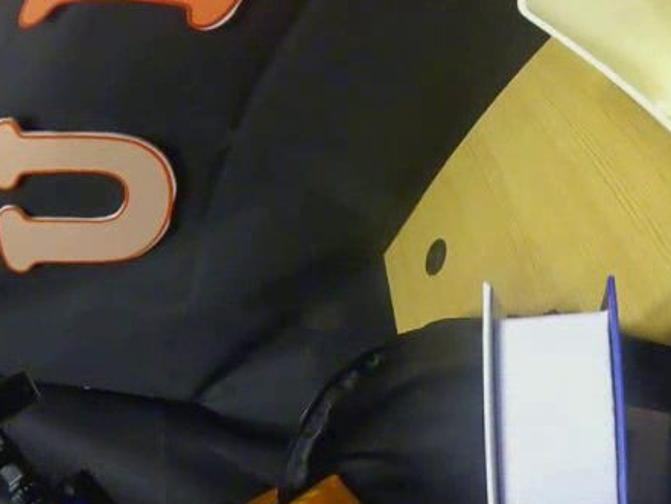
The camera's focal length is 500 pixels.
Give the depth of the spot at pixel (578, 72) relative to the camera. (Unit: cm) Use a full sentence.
Looking through the camera, the spot at pixel (578, 72) is about 50.1 cm away.
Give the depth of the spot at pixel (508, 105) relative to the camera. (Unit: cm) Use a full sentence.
Looking through the camera, the spot at pixel (508, 105) is about 62.6 cm away.
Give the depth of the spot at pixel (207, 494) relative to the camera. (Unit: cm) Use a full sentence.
Looking through the camera, the spot at pixel (207, 494) is about 80.8 cm away.
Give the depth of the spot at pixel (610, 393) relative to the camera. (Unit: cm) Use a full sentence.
Looking through the camera, the spot at pixel (610, 393) is about 10.5 cm away.
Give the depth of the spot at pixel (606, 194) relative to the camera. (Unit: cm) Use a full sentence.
Looking through the camera, the spot at pixel (606, 194) is about 41.3 cm away.
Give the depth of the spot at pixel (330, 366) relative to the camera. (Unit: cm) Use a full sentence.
Looking through the camera, the spot at pixel (330, 366) is about 102.2 cm away.
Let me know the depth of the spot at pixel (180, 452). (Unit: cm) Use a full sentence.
The spot at pixel (180, 452) lies at roughly 87.0 cm from the camera.
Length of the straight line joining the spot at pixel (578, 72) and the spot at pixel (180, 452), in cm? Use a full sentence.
The distance of the spot at pixel (578, 72) from the spot at pixel (180, 452) is about 95.9 cm.
